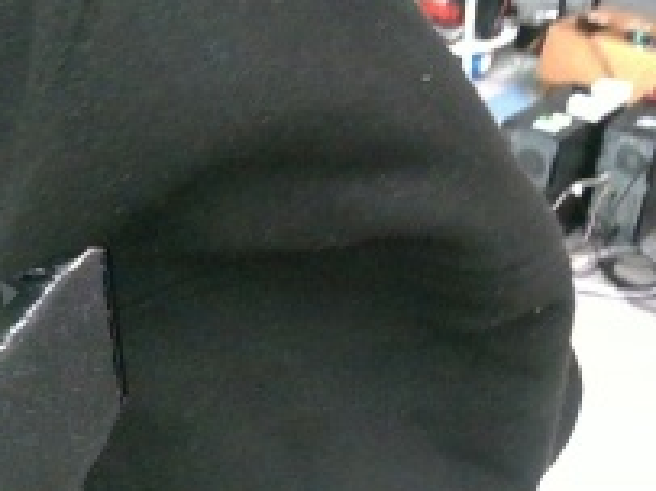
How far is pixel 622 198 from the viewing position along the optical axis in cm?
185.2

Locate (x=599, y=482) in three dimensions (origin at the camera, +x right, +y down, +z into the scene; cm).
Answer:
(19.4, 17.0, 49.8)

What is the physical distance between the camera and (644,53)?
2.451 meters

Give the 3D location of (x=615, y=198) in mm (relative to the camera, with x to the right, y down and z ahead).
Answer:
(766, -124, 1861)

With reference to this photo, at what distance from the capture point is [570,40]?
8.718ft

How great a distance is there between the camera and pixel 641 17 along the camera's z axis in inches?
116.94

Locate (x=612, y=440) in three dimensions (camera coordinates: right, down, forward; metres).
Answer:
(0.217, 0.149, 0.530)

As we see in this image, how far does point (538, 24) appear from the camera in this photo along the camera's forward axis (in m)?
3.203

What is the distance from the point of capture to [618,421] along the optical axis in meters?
0.547

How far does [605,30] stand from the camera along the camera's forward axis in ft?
8.922

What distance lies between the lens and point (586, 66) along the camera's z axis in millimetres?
2628

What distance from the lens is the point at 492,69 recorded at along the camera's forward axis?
10.258 ft
